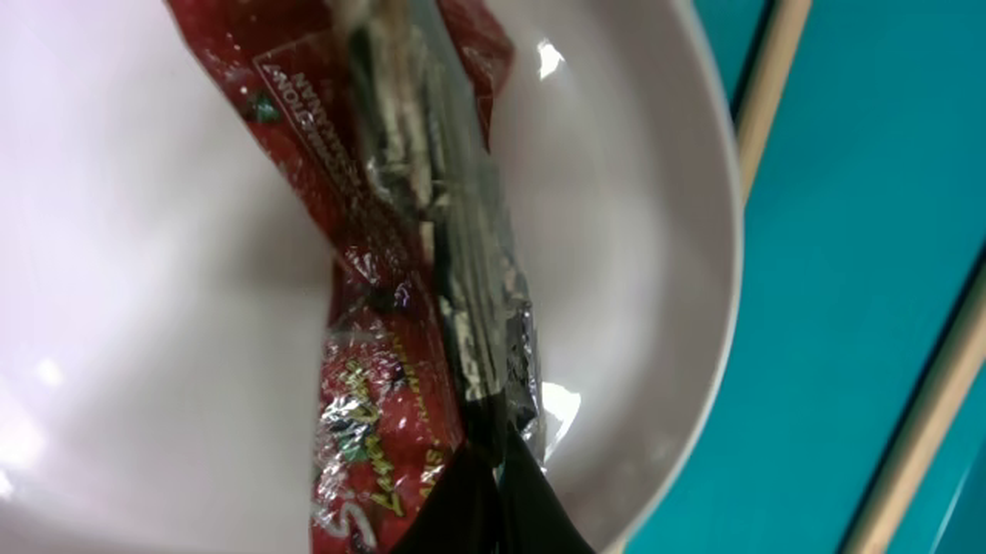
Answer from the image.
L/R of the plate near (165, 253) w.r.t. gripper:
left
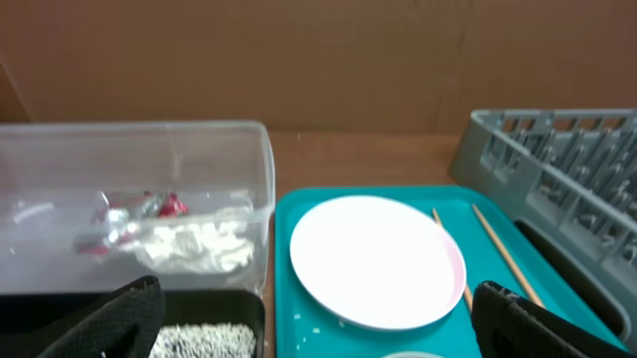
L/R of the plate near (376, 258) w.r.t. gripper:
right
